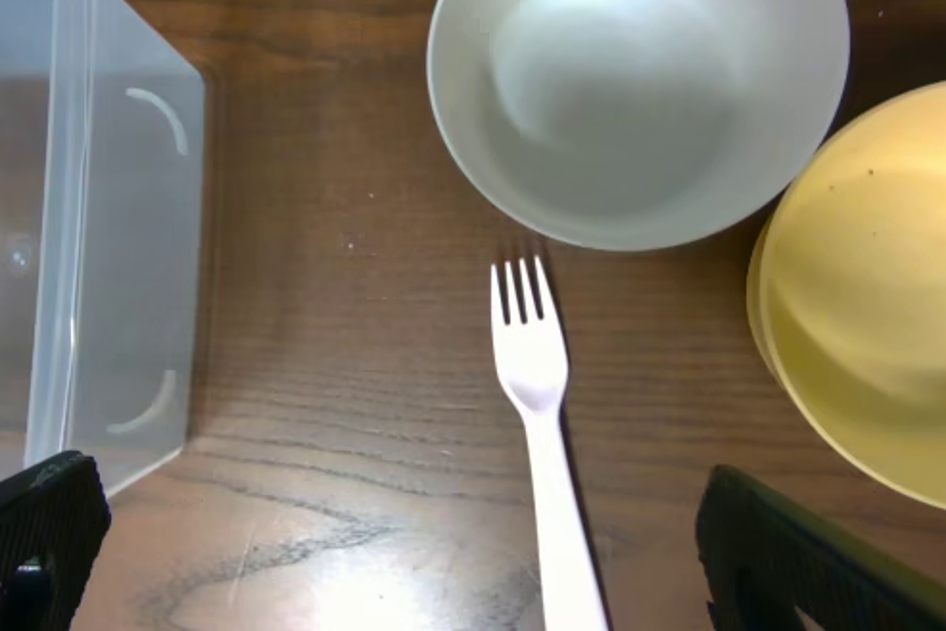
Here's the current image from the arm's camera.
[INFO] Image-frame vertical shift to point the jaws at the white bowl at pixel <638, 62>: up
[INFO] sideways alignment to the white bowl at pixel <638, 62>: right 8.9 cm
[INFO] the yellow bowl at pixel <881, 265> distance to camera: 21.0 cm
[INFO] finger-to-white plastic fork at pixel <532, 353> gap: 14.4 cm
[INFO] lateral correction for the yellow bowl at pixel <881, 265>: right
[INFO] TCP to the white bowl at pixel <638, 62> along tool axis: 16.9 cm
